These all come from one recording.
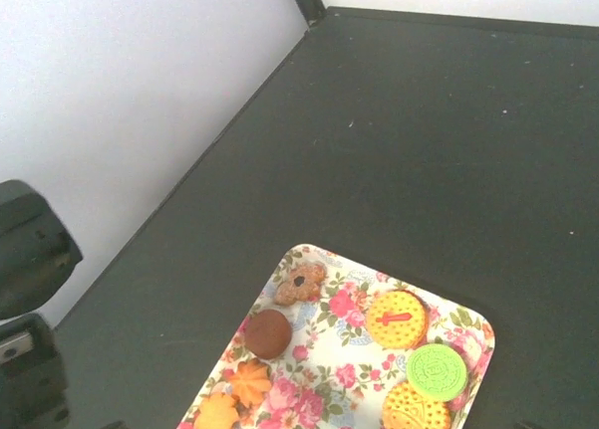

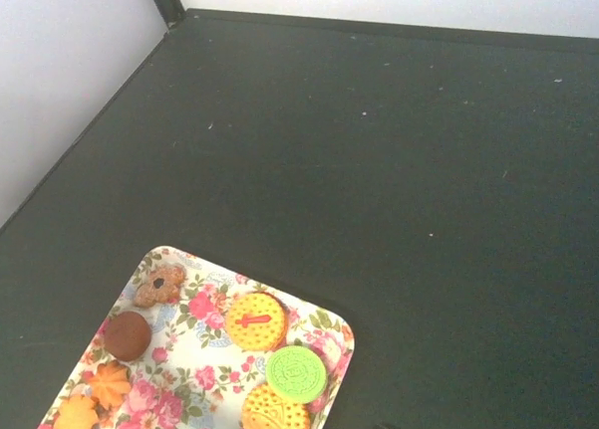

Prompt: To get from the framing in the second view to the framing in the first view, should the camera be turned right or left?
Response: left

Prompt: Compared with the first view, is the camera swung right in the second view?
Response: yes

